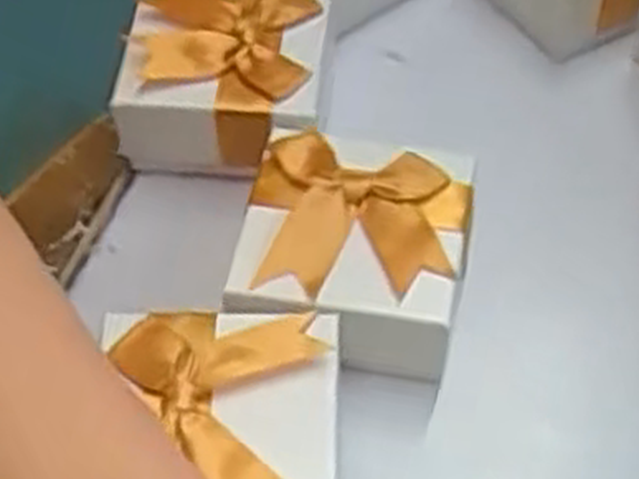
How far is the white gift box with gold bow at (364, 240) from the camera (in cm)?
36.5
